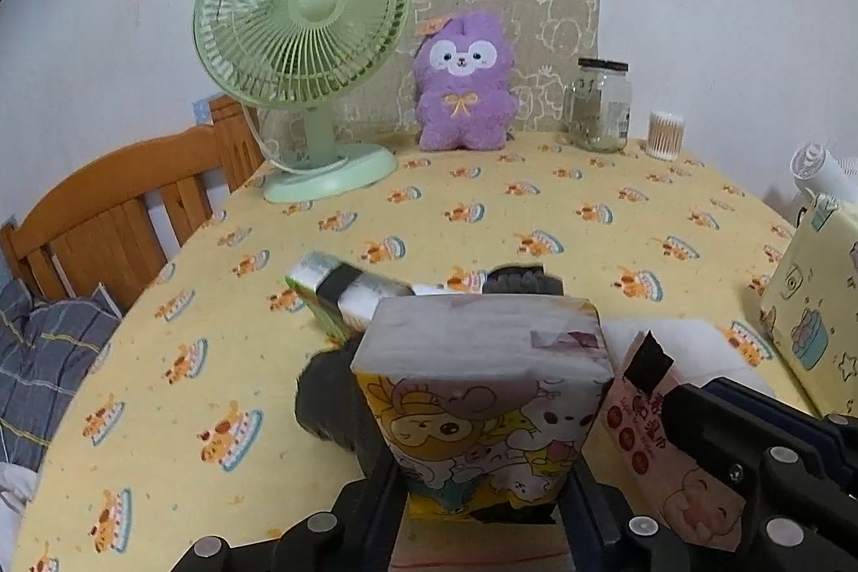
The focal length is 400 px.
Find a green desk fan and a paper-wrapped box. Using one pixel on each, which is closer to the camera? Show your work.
Green desk fan: at (294, 28), depth ≈ 23.1 cm
Paper-wrapped box: at (483, 394), depth ≈ 7.4 cm
Depths: 7.4 < 23.1
Closer: paper-wrapped box
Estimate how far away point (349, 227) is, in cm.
32.7
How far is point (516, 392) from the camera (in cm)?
7.4
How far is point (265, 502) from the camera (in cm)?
14.2
